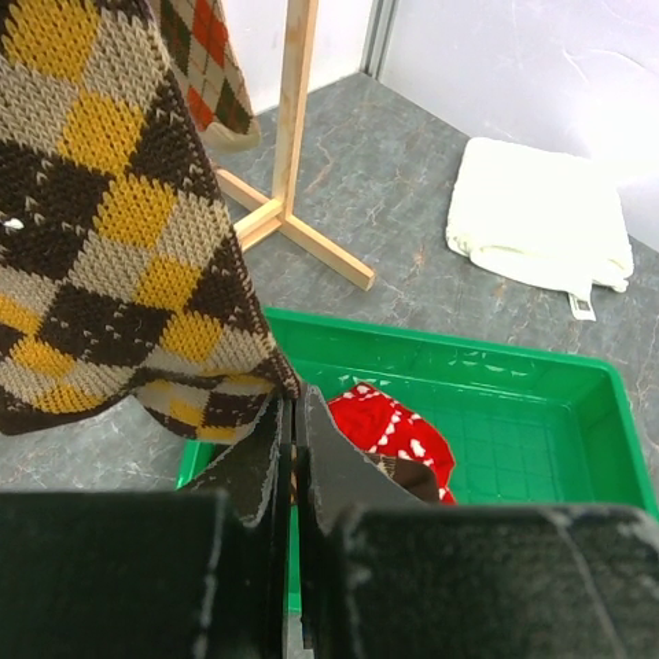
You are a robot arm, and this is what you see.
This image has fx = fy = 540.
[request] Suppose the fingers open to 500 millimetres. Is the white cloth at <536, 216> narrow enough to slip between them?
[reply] Yes.
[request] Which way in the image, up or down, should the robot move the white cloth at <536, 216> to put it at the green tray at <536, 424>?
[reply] Down.
